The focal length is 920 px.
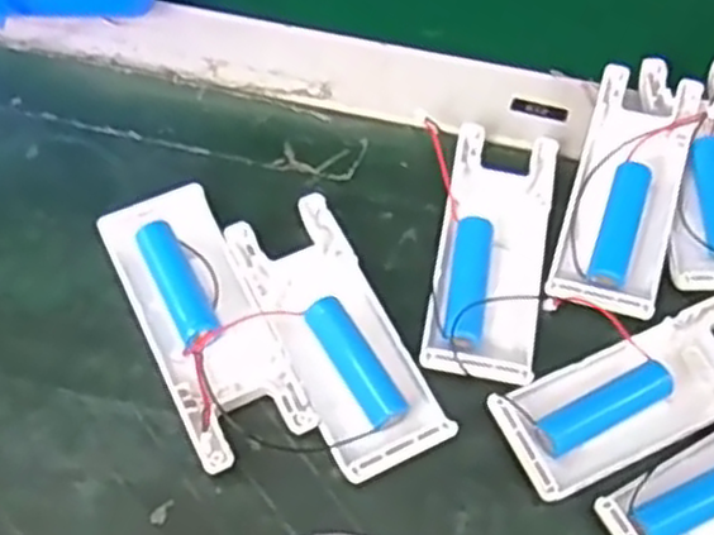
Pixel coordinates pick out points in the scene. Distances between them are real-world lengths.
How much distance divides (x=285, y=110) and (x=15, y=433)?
0.526 ft

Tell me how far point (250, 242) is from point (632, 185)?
14.5 centimetres

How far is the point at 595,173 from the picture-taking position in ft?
1.173

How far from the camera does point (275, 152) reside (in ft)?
1.205

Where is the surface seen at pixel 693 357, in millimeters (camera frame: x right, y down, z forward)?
(121, 32, 324)

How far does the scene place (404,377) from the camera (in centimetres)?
31.4

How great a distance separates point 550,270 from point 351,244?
74 mm

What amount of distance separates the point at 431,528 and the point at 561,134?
0.170 m

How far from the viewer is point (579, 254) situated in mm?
344

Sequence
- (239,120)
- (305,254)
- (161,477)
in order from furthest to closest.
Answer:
(239,120), (305,254), (161,477)

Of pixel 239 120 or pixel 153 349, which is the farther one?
pixel 239 120

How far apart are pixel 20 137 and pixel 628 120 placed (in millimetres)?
240

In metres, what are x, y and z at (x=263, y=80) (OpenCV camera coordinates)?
(-0.038, -0.077, 0.383)

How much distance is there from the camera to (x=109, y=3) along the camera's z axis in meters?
0.383

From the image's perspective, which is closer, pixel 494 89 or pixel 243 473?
pixel 243 473

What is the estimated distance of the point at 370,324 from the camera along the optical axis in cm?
32.2

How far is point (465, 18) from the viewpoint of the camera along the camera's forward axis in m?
0.910

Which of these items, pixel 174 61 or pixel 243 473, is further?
pixel 174 61

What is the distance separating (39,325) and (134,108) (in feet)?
0.326

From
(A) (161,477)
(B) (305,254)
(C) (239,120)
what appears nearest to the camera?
(A) (161,477)

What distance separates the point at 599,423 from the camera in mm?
305

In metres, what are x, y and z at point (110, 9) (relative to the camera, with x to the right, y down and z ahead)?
(-0.102, -0.107, 0.387)

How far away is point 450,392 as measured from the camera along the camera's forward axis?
12.35 inches
